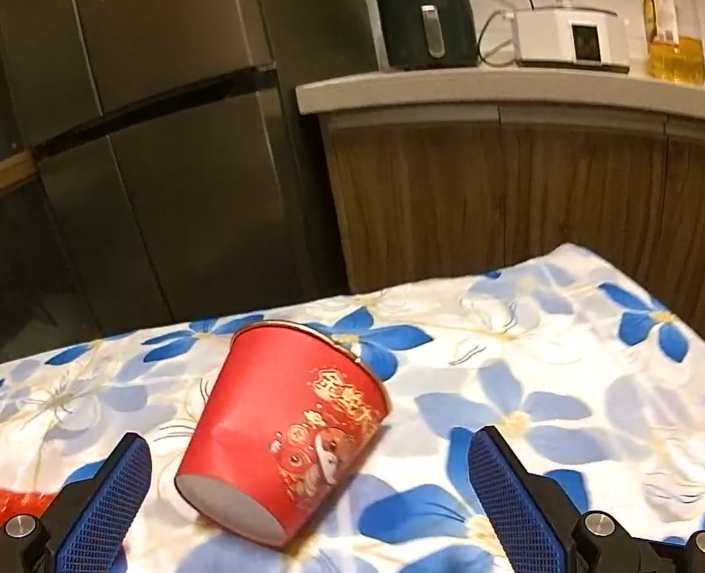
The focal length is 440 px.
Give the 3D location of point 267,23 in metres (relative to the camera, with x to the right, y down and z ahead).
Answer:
(-0.129, -0.443, 0.625)

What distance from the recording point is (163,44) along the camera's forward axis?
61.0 cm

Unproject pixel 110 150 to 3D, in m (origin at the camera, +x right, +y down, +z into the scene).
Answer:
(-0.483, -0.287, 0.760)

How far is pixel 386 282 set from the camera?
0.88 metres

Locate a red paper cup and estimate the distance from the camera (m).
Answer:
(280, 430), 0.157 m

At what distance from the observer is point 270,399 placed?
16.7 cm

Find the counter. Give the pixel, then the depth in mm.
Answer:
(566, 86), 572 mm

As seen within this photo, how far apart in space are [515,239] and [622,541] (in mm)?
732

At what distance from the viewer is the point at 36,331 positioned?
1015 millimetres

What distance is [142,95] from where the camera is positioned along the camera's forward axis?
26.48 inches

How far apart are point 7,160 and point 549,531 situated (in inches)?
49.78

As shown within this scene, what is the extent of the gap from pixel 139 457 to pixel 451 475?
5.48 inches

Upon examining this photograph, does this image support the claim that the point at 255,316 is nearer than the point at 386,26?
Yes

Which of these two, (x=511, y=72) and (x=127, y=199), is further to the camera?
(x=127, y=199)

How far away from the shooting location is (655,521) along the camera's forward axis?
139 mm

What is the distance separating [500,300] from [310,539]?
24.5cm

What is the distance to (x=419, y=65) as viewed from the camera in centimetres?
89.6

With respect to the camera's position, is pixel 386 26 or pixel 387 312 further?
pixel 386 26

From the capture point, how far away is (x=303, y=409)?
0.17m
